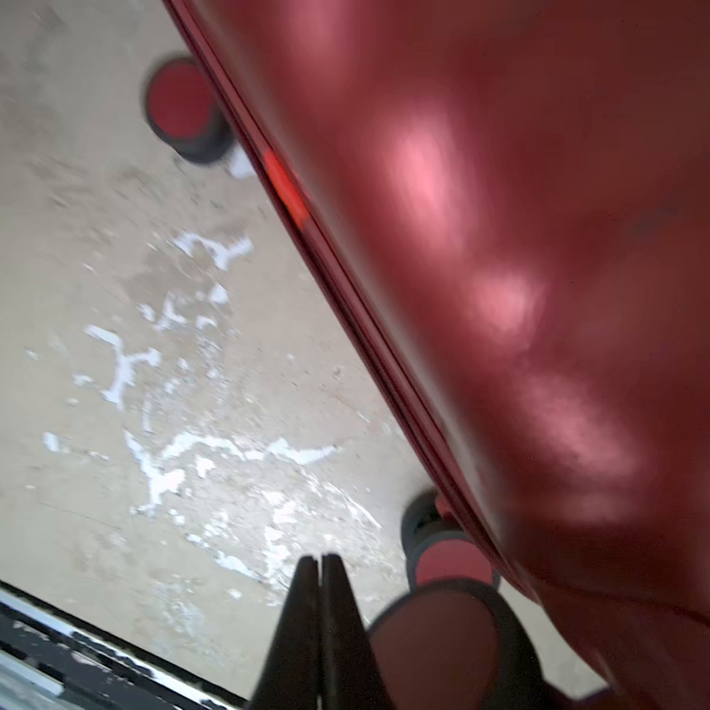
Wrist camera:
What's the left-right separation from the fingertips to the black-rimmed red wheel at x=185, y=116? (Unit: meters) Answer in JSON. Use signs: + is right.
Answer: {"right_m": -0.090}
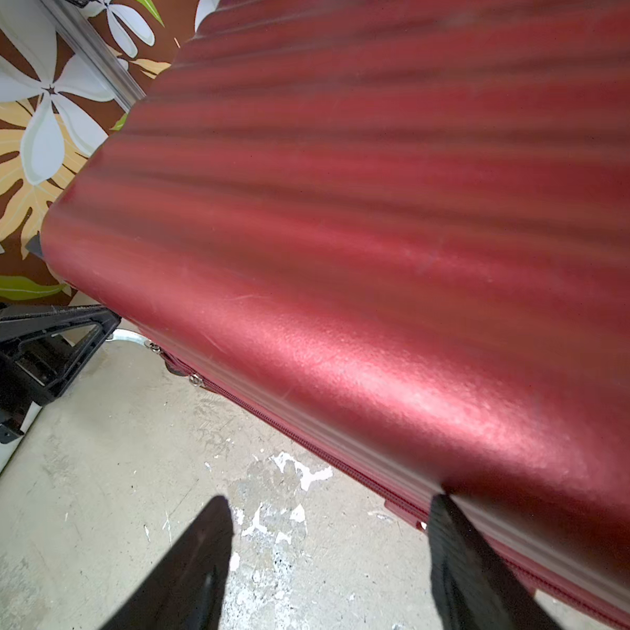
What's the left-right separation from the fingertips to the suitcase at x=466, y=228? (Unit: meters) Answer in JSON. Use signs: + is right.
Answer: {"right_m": 0.036}
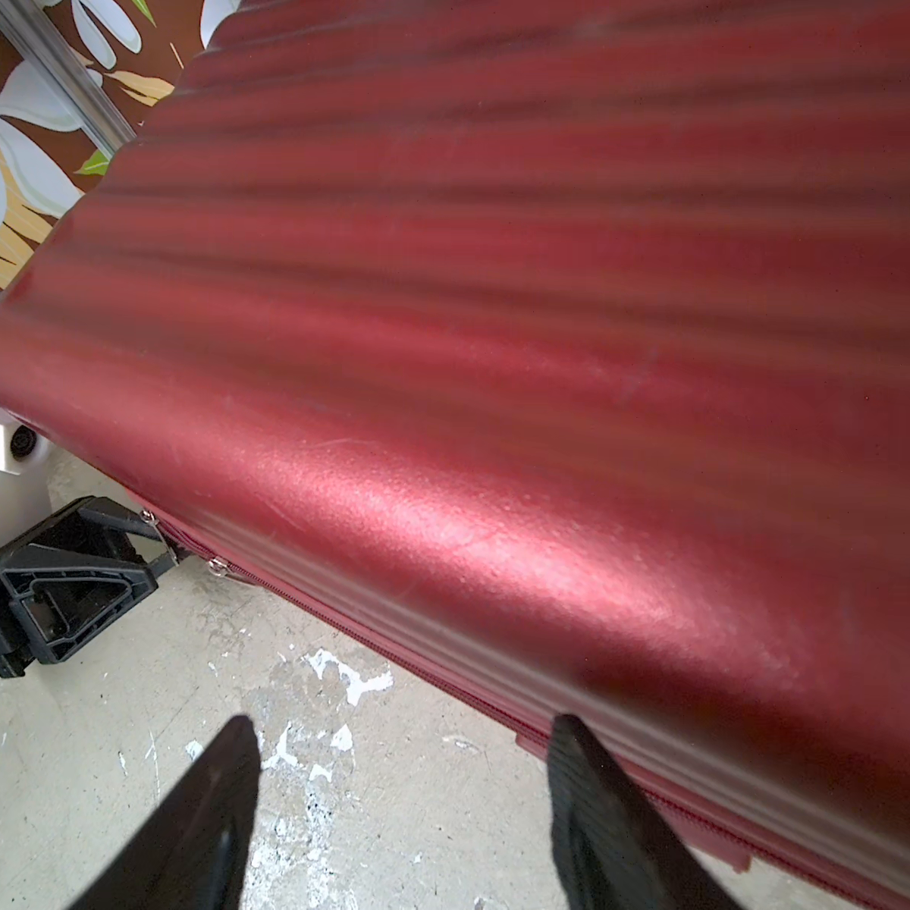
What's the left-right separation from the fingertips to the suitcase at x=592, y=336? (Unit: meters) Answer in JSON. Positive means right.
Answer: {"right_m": 0.036}
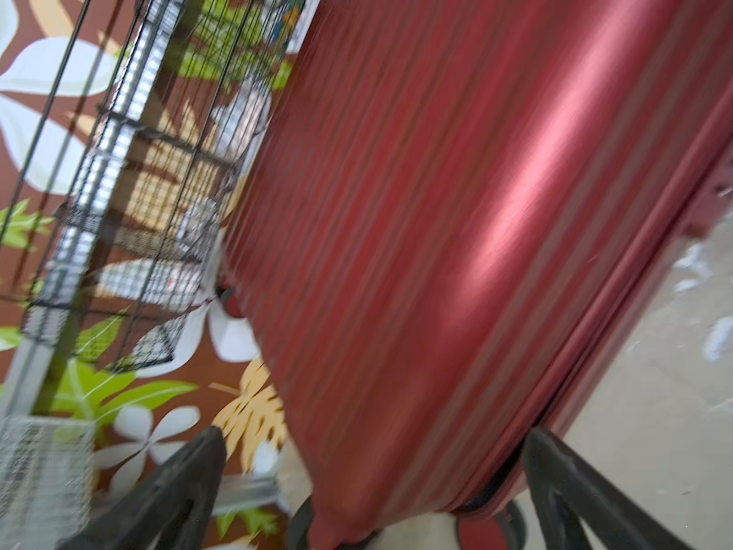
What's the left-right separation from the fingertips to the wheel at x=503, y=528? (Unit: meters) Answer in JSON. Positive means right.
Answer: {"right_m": 0.118}
